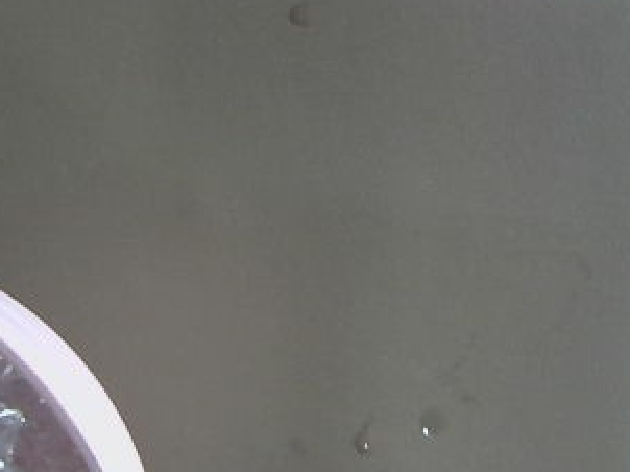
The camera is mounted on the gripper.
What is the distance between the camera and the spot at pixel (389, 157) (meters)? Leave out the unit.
0.30
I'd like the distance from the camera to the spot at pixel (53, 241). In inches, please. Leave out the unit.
12
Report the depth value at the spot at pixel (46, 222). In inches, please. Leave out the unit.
12
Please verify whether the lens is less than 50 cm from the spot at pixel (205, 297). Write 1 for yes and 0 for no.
1
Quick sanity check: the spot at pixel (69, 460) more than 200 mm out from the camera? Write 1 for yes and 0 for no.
1
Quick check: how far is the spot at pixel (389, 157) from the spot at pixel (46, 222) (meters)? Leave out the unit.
0.11
